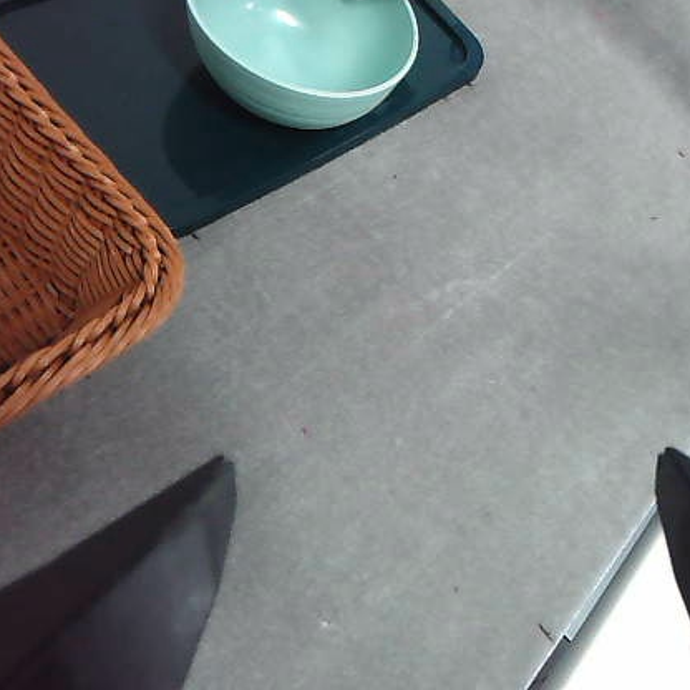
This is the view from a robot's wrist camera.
Is the wicker basket seen at (43, 267) outside the sphere of radius 20 inches centered on the gripper fingertips? Answer: nope
Left or right: in which direction does the dark green tray seen at (98, 30) need to move to be horizontally centred, with the camera kept still? Answer: right
Horizontally, relative to the dark green tray seen at (98, 30), is the bowl seen at (309, 55) left or right in the picture? Answer: right
For moving the dark green tray seen at (98, 30) to the wicker basket seen at (43, 267), state the direction in the image: up or down. Answer: down
